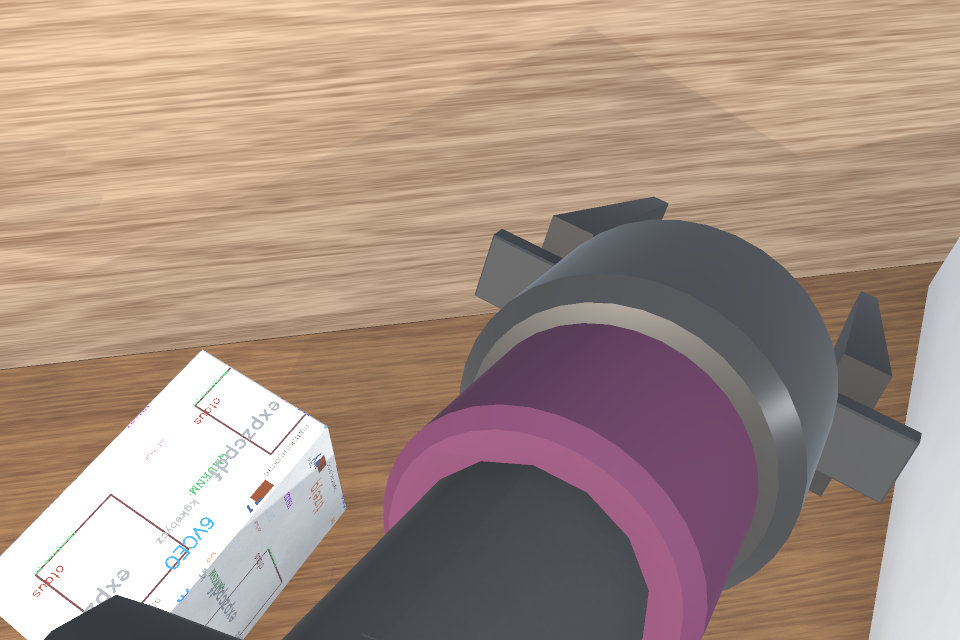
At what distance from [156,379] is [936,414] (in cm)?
36.0

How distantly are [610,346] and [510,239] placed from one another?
0.257 feet

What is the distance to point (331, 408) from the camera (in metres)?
0.483

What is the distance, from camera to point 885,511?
17.98 inches

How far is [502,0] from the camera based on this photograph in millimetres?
559

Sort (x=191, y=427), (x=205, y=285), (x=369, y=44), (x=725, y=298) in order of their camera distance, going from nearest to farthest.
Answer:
(x=725, y=298)
(x=191, y=427)
(x=369, y=44)
(x=205, y=285)

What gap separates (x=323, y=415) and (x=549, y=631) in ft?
1.173

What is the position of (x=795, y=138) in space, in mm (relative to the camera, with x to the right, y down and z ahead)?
(216, -124, 690)

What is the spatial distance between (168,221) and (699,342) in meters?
0.543

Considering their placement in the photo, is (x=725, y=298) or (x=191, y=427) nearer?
(x=725, y=298)

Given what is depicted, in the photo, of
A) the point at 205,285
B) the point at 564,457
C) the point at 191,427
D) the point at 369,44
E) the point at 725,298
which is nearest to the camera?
the point at 564,457

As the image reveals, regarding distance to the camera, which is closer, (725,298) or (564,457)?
(564,457)

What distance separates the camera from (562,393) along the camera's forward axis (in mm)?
164

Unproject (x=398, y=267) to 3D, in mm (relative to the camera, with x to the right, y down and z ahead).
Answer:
(-60, -39, 741)

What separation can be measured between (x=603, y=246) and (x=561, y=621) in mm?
98

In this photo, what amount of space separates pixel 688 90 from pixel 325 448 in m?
0.365

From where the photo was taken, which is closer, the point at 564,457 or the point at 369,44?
the point at 564,457

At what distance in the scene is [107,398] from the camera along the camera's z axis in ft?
1.591

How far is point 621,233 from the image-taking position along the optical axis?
0.729 feet

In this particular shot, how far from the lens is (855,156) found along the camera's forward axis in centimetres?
71.5

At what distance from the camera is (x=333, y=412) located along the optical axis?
18.99 inches

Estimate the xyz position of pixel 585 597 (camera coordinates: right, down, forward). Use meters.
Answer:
(0.015, 0.039, 0.142)

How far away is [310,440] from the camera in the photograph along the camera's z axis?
15.19 inches
